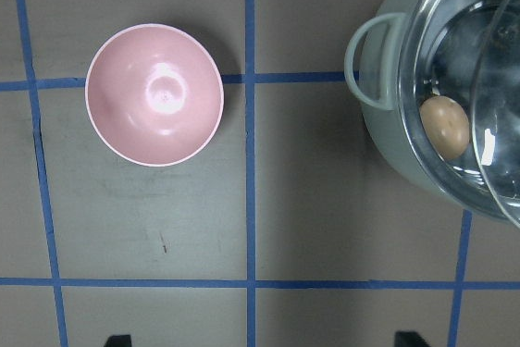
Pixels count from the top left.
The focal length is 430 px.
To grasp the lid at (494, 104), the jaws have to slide right.
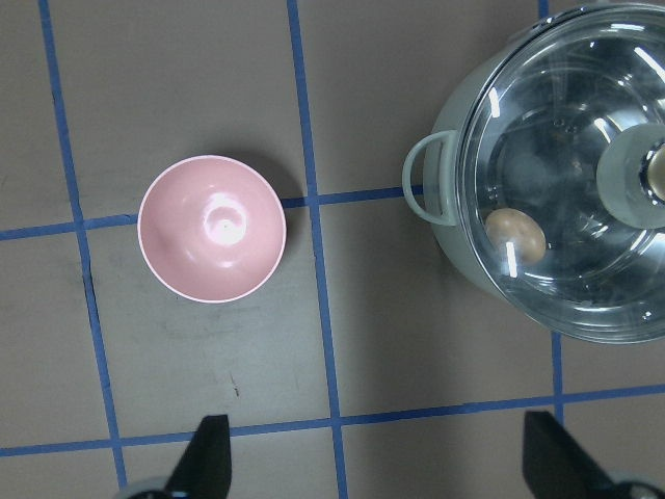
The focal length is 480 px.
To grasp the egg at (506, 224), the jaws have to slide right.
